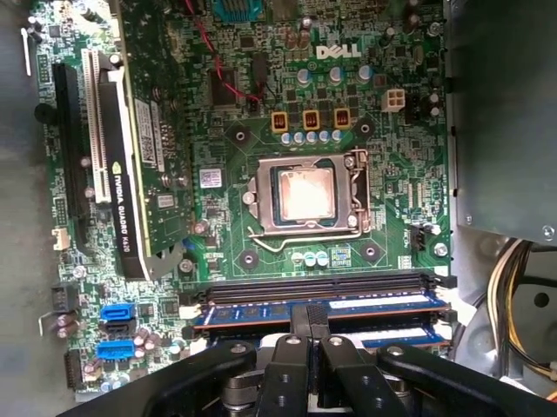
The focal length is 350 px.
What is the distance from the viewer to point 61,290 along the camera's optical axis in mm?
207

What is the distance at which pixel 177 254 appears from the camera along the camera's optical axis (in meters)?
0.184

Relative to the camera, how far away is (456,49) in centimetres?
20.7

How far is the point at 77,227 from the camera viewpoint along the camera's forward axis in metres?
0.203

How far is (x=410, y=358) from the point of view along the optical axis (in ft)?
0.342

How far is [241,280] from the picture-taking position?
213 millimetres

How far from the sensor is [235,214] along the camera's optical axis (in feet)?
0.690

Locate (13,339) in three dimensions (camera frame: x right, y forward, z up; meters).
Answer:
(-0.139, 0.178, -0.067)

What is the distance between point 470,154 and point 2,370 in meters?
0.277

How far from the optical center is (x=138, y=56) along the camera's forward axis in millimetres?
144

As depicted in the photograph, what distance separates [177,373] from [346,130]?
0.527 ft

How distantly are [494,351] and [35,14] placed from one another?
357 mm

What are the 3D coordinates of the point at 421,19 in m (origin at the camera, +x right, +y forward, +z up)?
(0.084, 0.200, 0.114)

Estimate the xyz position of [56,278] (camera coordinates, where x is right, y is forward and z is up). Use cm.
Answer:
(-13.8, 21.1, -4.1)

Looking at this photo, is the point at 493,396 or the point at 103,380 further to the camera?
the point at 103,380

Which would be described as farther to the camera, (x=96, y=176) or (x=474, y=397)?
(x=96, y=176)

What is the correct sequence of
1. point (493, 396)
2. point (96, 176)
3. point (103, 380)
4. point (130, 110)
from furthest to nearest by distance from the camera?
1. point (103, 380)
2. point (96, 176)
3. point (130, 110)
4. point (493, 396)

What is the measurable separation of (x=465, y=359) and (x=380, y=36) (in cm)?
21.4

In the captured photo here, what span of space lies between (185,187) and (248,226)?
4.4 cm

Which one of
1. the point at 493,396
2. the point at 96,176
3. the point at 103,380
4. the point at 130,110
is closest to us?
the point at 493,396

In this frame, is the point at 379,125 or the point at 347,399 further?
the point at 379,125

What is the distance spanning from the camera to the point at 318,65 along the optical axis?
0.203m

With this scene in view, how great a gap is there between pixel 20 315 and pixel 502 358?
28.4 centimetres
